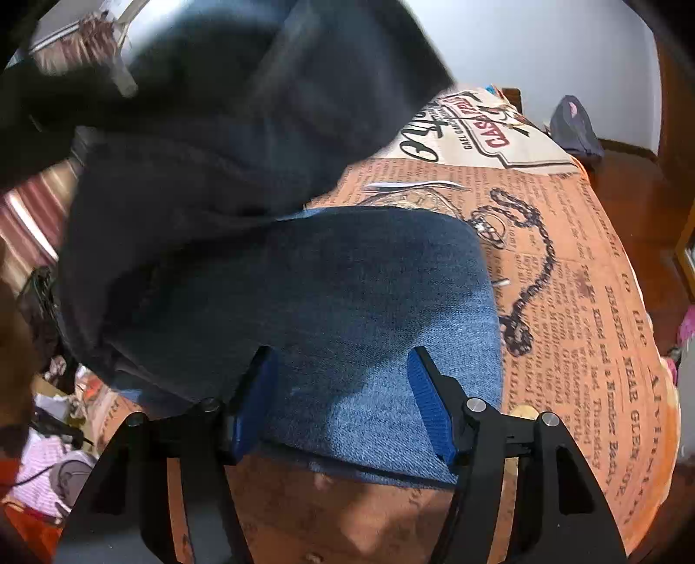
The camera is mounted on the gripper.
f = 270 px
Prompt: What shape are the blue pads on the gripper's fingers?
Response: Roughly rectangular

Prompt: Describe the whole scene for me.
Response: A gripper with two black fingers is in front of a piece of dark blue denim that is partly folded up toward the camera. The denim lies on an orange-brown cloth printed with text and a chain design. Behind it are a pale wall and a dark reddish-brown floor, with assorted clutter off to the left.

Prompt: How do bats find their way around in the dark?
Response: Many bats make high-pitched calls and listen for the echoes.

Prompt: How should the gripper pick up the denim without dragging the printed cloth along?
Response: Pinch only the edge of the denim and lift it slowly, checking that the cloth underneath isn't caught.

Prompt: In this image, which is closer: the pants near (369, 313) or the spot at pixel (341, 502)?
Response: the spot at pixel (341, 502)

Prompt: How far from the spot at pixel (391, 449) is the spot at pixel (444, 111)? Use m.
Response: My estimate is 0.499 metres.

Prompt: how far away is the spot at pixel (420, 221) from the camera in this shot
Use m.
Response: Roughly 0.174 metres.

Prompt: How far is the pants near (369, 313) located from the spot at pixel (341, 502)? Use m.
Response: Straight line: 0.097 metres.

